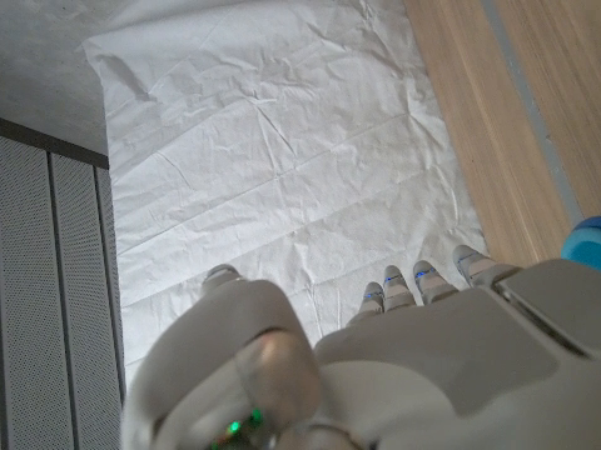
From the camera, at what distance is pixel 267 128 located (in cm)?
63.9

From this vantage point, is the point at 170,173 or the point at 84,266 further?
the point at 84,266

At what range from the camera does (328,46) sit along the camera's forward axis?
1.972ft

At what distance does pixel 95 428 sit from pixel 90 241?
0.761 m

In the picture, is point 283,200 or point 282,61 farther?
point 282,61

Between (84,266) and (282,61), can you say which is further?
(84,266)

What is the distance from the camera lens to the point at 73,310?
1284 mm

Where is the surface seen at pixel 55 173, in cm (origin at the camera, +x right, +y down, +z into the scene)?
(-112.9, -21.8, 142.3)

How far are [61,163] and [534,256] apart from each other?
1.852 meters

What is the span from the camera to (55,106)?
1283mm

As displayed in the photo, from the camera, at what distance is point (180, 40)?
78.7 centimetres

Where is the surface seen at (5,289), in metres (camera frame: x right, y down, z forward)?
(-1.058, 0.218, 1.105)

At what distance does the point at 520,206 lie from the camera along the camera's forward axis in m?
0.302

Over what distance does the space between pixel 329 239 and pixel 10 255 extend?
1.295 metres

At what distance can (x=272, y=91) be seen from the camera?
0.645m

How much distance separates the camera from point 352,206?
21.45 inches

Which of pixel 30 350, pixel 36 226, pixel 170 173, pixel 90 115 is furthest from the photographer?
pixel 90 115

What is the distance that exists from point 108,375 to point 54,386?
0.683 feet

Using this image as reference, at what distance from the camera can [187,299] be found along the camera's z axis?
64.9 centimetres

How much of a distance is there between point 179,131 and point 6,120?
1057 millimetres

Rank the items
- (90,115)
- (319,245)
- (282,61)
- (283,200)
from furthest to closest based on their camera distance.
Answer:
(90,115) → (282,61) → (283,200) → (319,245)

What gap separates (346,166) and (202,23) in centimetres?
52.9

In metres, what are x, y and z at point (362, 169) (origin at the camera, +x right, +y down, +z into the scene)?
(0.125, -0.101, 0.547)
